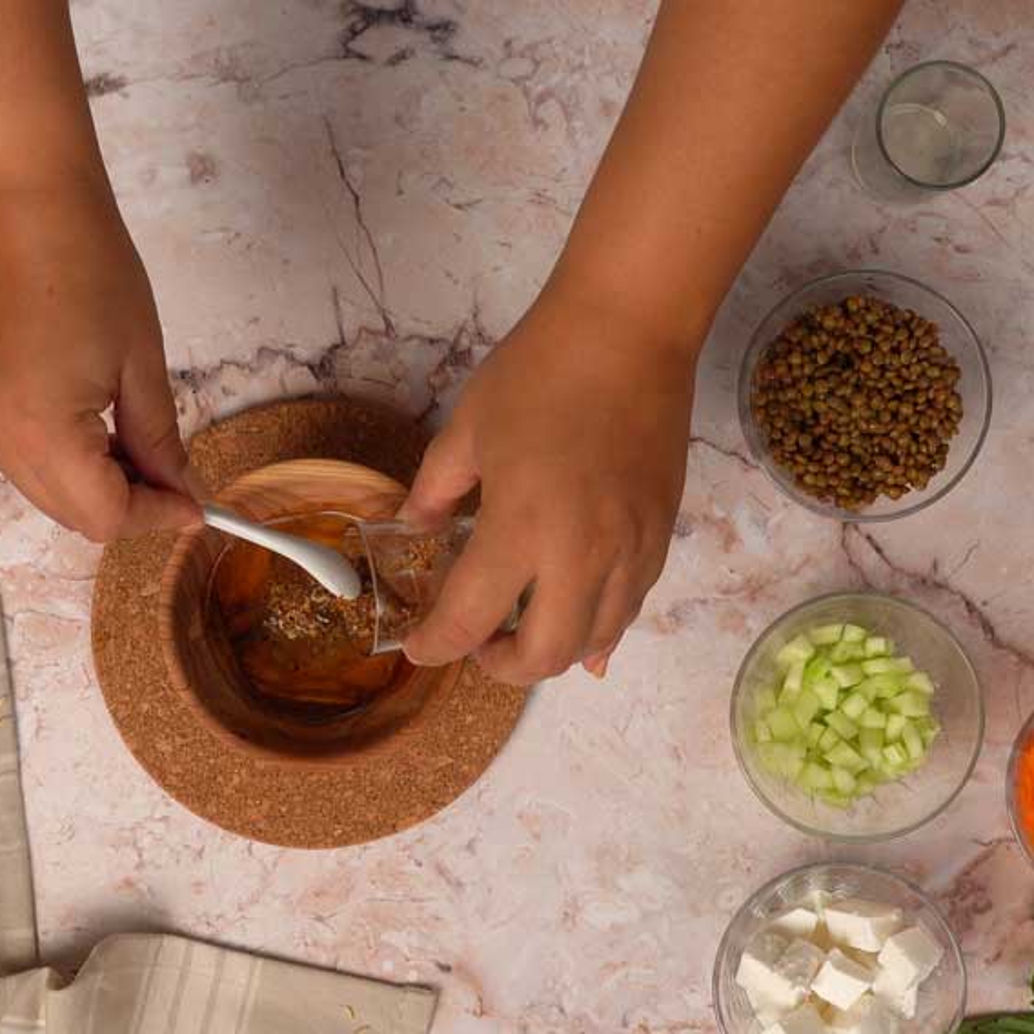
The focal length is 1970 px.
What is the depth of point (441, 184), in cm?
78.1
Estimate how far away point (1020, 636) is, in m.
0.78
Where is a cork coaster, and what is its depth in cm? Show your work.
Location: (221, 760)
Edges: (215, 426), (337, 847)
Apparent size = sqrt((337 - 215)**2 + (847 - 426)**2) = 438 px
Real size ~ 17.1 cm
Distance from the camera = focal length * real size / apparent size = 1970 * 17.1 / 438 = 76.9 cm
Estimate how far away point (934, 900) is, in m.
0.78
